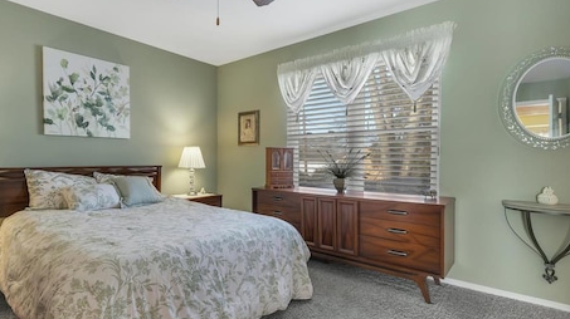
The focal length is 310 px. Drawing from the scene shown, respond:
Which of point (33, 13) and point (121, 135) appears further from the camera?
point (121, 135)

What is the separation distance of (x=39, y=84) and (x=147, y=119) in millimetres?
1230

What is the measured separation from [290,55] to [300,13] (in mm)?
834

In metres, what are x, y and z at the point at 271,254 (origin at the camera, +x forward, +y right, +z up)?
(2.25, -0.11, -0.69)

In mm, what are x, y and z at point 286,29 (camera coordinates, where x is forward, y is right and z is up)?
(3695, -11, 1499)

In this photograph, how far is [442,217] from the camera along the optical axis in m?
2.60

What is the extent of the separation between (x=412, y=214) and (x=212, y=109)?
3300mm

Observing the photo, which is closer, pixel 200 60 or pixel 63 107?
pixel 63 107

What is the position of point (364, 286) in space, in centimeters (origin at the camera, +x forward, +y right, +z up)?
(291, 70, -117)

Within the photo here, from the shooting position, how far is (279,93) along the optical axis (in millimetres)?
4220

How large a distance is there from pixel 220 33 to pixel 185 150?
1551 mm

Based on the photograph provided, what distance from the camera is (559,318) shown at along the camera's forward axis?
8.09 ft

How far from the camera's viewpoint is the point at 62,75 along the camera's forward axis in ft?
10.1

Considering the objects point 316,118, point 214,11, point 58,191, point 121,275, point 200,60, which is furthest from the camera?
point 200,60

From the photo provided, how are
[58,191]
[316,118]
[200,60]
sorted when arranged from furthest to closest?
1. [200,60]
2. [316,118]
3. [58,191]

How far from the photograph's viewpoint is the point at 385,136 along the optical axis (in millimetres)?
3419

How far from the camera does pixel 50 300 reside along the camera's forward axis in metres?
1.33

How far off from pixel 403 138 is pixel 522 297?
1636 mm

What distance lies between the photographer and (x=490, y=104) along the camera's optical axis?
2.91 meters

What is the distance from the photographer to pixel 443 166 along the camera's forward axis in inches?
122

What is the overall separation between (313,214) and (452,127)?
4.96 feet

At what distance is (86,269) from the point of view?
1357 mm

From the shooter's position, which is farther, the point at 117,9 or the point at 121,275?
the point at 117,9
